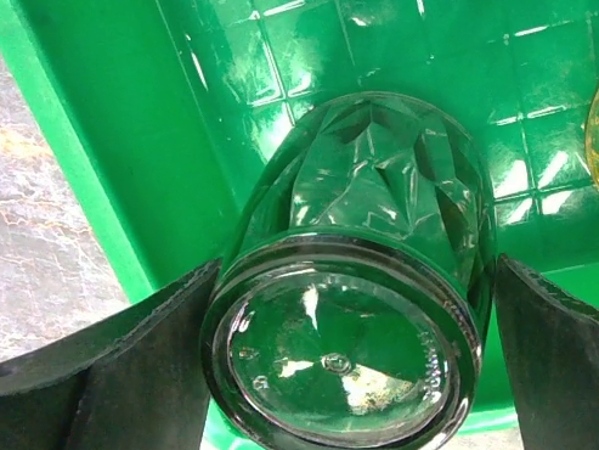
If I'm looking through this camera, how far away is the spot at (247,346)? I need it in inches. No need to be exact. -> 4 inches.
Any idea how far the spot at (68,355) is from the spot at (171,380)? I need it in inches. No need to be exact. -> 1 inch.
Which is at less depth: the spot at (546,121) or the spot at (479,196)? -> The spot at (479,196).
